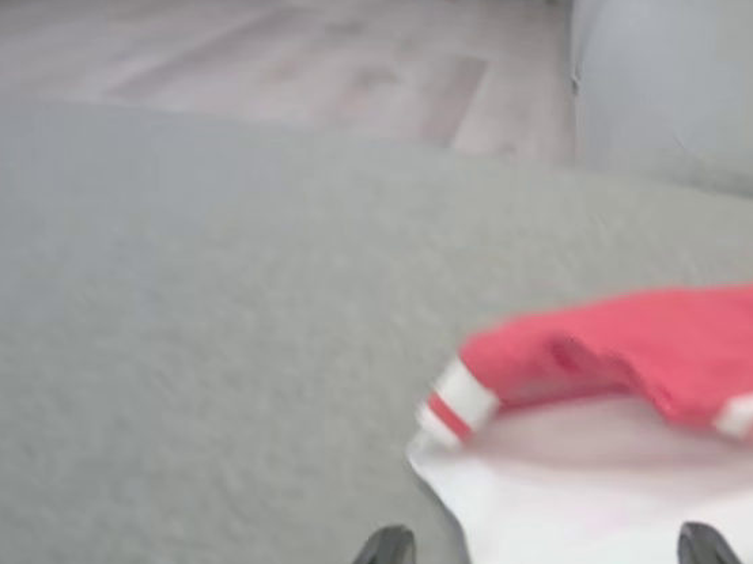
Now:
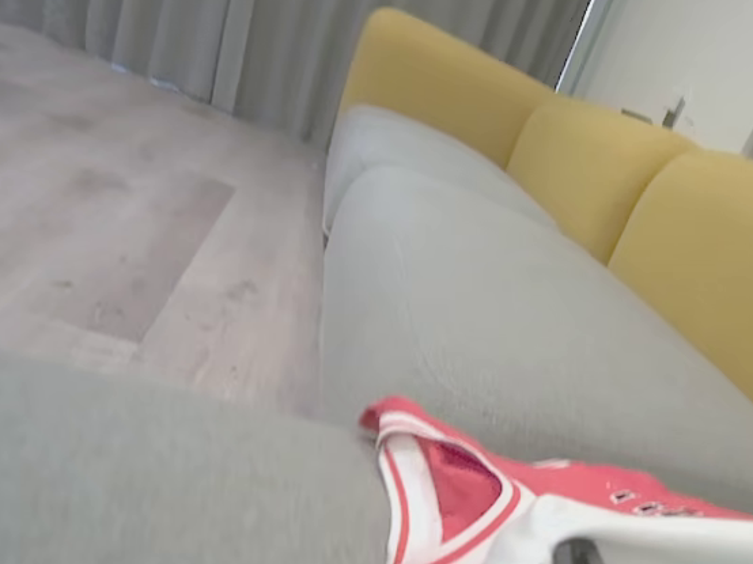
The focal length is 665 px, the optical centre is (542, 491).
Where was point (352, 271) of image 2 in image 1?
[602, 91]
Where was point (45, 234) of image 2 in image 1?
[339, 127]
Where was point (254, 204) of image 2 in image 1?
[507, 72]
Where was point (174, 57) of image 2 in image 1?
out of view
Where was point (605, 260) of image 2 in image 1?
out of view
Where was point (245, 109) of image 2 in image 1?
out of view
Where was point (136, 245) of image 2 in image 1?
[410, 125]
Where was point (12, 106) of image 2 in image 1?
[298, 26]
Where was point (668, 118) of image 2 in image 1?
out of view
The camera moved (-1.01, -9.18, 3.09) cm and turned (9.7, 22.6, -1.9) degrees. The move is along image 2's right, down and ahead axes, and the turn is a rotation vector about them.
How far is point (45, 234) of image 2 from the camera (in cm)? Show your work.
In image 1: (339, 127)
Lens distortion: too large to triangulate
Depth by eye: about 120.4 cm
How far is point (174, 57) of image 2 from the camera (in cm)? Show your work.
In image 1: out of view, so can't triangulate
Depth by eye: about 278.6 cm
